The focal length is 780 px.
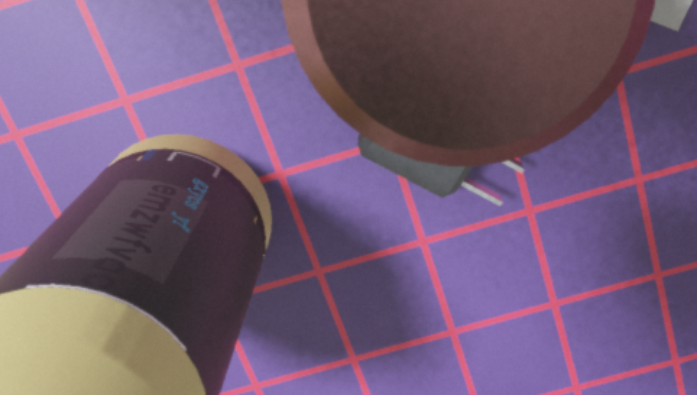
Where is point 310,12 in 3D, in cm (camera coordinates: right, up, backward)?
(-0.5, 2.5, -10.7)

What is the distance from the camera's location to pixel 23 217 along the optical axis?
0.269 meters

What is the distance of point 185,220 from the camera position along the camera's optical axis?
0.203 metres

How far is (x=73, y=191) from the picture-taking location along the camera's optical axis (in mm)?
265

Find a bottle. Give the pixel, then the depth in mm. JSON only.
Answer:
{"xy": [80, 371], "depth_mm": 142}

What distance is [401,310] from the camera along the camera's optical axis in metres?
0.276

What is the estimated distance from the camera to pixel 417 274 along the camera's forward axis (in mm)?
271

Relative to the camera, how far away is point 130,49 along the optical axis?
24.6cm

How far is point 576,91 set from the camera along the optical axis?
4.30 inches

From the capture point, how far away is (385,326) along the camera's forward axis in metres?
0.279

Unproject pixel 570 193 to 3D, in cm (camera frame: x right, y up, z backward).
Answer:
(7.5, 0.1, -25.7)
